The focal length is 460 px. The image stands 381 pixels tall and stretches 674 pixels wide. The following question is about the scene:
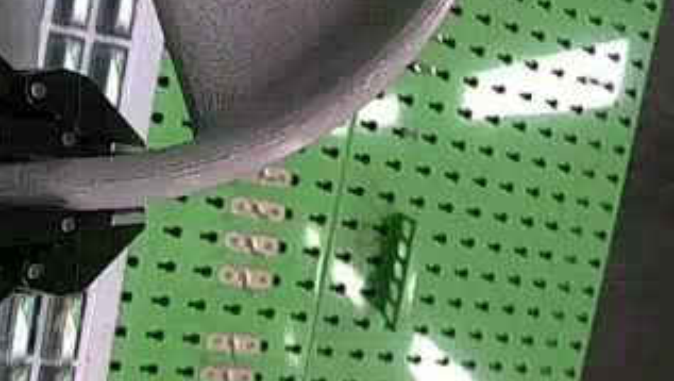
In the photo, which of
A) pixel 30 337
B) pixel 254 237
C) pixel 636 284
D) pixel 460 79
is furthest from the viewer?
pixel 636 284

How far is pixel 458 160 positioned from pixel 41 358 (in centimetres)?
59.9

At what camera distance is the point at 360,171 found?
688 millimetres

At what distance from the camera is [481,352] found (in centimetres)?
76.8

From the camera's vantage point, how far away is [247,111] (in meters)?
0.143

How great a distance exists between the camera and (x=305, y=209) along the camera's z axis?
675 millimetres

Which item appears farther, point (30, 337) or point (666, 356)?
point (666, 356)

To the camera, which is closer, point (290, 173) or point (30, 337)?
point (30, 337)

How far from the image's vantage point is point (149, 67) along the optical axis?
21.69 inches

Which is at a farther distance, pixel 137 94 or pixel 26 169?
pixel 137 94

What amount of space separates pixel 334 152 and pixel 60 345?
41.8cm

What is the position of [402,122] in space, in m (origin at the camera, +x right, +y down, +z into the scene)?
(0.099, -0.103, 0.696)

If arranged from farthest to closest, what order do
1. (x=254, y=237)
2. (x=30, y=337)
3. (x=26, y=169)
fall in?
1. (x=254, y=237)
2. (x=30, y=337)
3. (x=26, y=169)

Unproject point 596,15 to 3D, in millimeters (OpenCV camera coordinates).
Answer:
(429, -289, 755)

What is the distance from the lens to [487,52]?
71.8cm

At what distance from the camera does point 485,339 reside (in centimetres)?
76.7

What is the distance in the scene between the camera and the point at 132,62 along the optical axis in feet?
1.532

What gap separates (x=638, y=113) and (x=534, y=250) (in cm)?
35.9

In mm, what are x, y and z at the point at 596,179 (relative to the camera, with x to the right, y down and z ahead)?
(442, -18, 786)

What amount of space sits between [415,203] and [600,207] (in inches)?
13.31

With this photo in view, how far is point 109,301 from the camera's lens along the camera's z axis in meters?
0.560

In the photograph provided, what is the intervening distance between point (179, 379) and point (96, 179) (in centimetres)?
63.1

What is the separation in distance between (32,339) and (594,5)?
913 millimetres
